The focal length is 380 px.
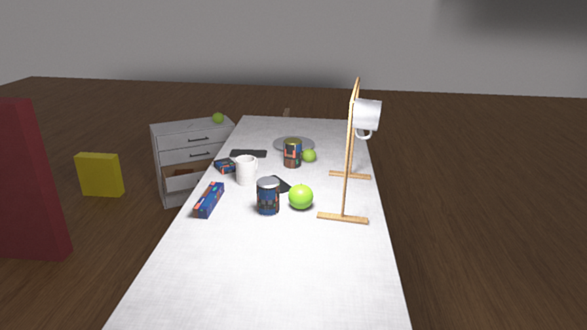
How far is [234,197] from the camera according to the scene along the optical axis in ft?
4.264

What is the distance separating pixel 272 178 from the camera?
119.4 centimetres

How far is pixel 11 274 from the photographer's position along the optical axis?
2.000m

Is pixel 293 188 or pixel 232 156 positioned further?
pixel 232 156

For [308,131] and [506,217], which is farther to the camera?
[506,217]

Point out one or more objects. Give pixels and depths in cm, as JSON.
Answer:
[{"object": "box", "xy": [208, 200], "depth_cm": 120.4}, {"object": "can", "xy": [268, 196], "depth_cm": 116.0}, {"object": "mug", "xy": [366, 116], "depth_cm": 112.0}, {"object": "phone", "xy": [251, 152], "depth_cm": 163.4}]

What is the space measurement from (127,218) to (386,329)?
2.123 meters

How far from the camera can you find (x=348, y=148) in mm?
1080

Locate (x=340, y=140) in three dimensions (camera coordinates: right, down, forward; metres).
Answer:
(0.223, -0.117, 1.803)

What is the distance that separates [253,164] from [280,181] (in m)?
0.125

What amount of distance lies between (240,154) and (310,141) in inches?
13.44

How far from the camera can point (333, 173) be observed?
145.5 centimetres

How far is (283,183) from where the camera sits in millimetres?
1380

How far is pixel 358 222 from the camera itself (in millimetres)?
1163

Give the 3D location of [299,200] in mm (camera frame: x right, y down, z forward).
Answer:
(18, 111, 1197)

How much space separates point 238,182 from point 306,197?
29.9 cm

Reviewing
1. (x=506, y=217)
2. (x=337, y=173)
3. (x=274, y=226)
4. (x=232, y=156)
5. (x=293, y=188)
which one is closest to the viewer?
(x=274, y=226)

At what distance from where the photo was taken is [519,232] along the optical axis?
244.0 cm
